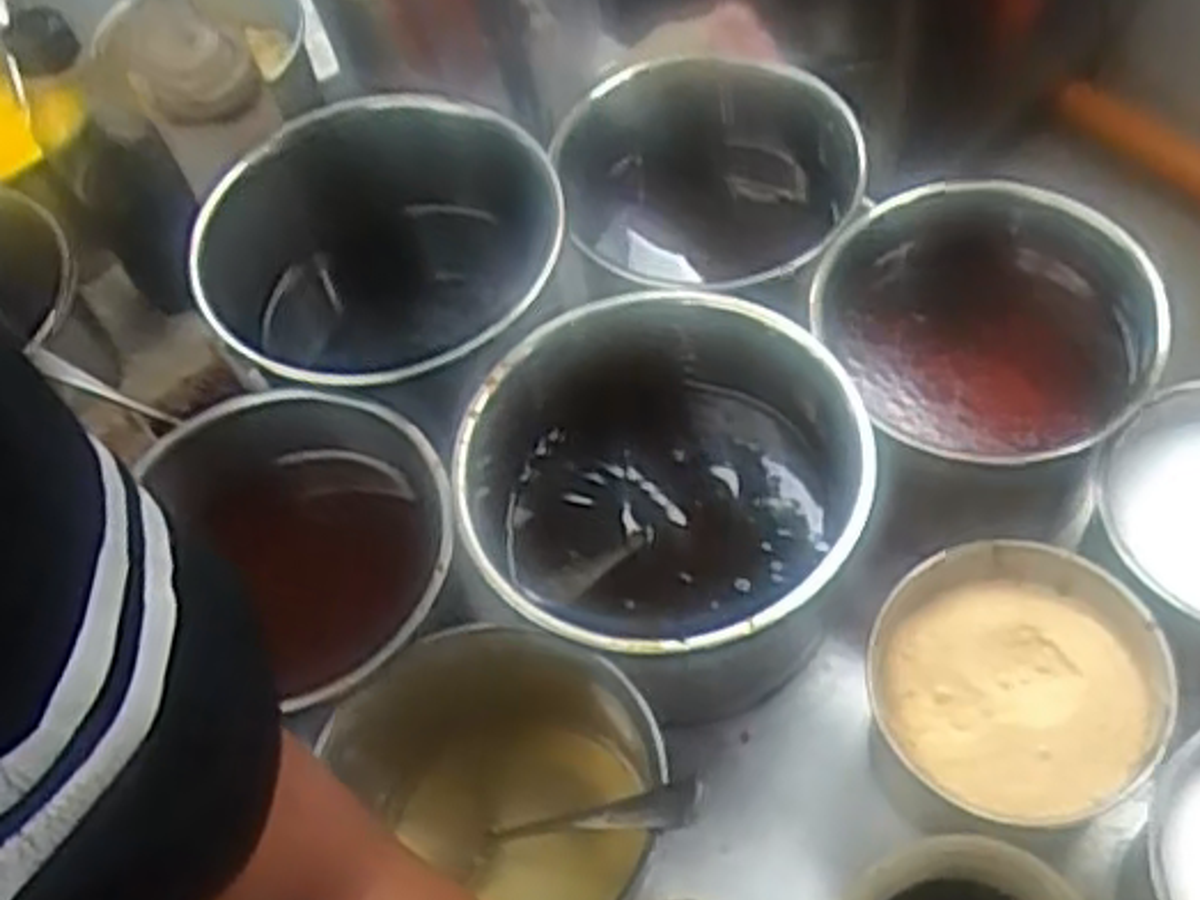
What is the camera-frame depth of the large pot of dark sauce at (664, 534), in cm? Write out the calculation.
Edge pixels: (673, 291), (673, 724)
Physical span across the line of sight ≈ 20.2 cm
Span in the image = 724 - 291 = 433 px
Focal length ≈ 1300 px
Distance = focal length × physical span / span in the image = 1300 × 20.2 / 433 = 60.6 cm
